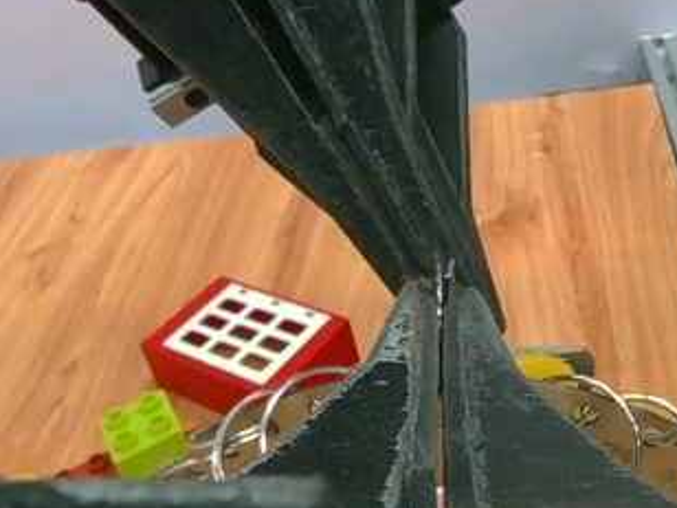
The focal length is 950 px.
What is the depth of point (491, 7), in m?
0.778
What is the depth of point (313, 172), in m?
0.163
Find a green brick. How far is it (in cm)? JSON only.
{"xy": [143, 427], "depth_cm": 43.4}
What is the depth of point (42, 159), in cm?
77.4
